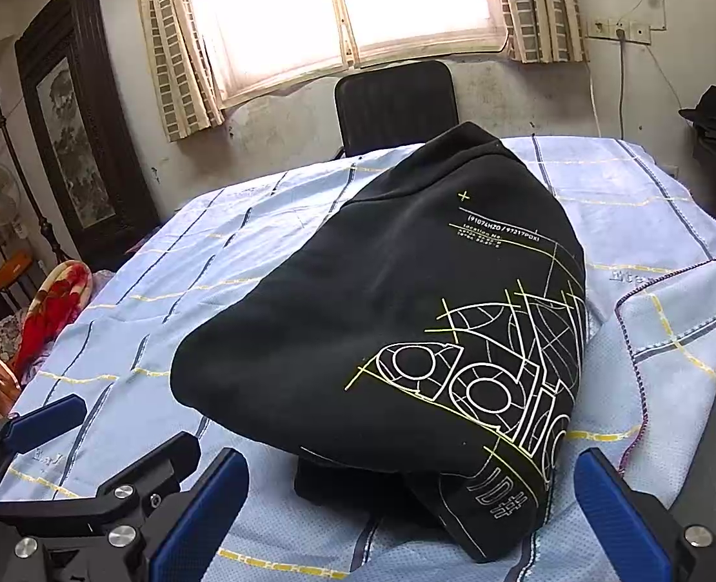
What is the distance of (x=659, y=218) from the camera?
355 millimetres

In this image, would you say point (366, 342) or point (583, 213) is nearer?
point (366, 342)

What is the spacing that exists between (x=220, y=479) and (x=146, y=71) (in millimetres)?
1934

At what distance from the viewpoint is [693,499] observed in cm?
13.4

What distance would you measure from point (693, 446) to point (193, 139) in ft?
6.161

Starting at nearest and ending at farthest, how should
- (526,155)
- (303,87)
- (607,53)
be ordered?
(526,155) < (607,53) < (303,87)

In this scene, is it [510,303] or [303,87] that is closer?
[510,303]

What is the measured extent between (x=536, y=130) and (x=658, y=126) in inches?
19.50

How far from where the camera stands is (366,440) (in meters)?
0.139

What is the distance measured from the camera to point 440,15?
3.767 ft

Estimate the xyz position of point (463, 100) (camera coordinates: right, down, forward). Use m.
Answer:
(0.359, -0.710, 1.301)

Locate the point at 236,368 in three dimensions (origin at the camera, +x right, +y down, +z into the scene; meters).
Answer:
(-0.058, 0.035, 0.179)

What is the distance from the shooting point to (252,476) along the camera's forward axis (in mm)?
244

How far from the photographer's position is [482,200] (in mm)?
224

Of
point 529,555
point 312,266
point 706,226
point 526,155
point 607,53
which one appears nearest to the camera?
point 529,555

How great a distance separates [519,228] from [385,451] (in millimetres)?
146

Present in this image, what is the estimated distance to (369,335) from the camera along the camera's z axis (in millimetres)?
183

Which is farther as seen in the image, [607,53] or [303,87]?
[303,87]

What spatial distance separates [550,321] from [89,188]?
81.98 inches

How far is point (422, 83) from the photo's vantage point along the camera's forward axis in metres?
1.269

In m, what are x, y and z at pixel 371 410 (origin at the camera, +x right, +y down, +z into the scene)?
(0.005, 0.045, 0.145)

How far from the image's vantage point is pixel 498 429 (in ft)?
0.450

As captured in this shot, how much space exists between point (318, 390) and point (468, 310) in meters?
0.075
